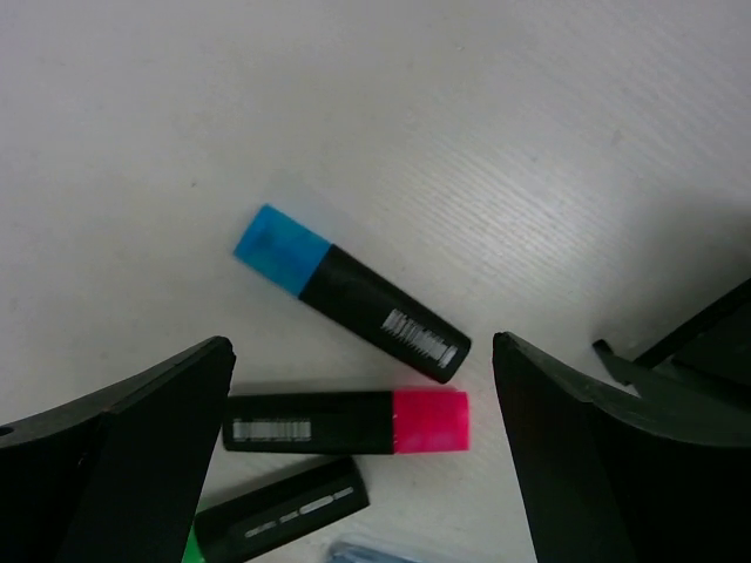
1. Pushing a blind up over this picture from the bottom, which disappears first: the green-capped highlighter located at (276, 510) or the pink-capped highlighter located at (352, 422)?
the green-capped highlighter
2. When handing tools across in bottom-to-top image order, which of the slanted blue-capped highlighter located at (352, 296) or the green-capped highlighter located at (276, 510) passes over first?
the green-capped highlighter
